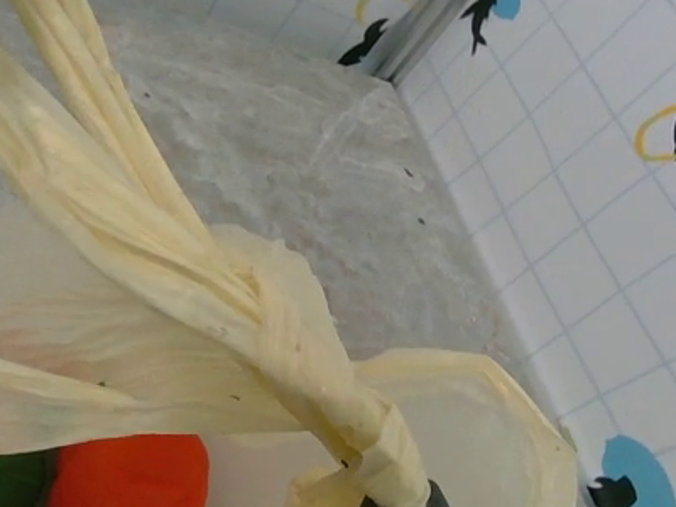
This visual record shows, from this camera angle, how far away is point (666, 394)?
0.548m

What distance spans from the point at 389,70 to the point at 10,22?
46.4cm

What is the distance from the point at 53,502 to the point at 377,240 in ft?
1.223

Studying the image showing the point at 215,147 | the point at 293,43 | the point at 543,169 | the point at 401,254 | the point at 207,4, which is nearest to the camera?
the point at 215,147

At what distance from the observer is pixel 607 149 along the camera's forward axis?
2.032ft

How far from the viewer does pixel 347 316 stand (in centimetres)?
52.4

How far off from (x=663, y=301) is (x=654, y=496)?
0.556 feet

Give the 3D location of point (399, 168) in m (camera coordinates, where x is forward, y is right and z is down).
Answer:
(0.710, 0.067, -0.091)

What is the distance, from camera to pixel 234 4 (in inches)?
29.22

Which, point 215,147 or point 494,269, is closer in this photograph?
point 215,147

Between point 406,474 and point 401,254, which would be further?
point 401,254

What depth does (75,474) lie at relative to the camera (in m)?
0.287

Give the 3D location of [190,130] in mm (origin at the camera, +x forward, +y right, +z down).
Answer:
(555, -120, -100)

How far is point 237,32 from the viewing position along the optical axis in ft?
2.264

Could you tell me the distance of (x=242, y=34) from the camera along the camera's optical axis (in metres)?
0.694

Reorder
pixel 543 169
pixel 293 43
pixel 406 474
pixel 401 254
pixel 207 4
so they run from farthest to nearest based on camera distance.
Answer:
pixel 293 43 → pixel 207 4 → pixel 543 169 → pixel 401 254 → pixel 406 474

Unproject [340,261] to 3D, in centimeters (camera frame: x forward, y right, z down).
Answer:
(56.2, 0.3, 0.7)

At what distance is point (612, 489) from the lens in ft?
1.888

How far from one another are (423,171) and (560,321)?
0.732 feet

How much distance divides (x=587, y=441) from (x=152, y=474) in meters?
0.447

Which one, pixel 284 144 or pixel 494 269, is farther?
pixel 494 269

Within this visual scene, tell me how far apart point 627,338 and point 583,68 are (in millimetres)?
273

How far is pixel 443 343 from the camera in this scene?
57.1 cm
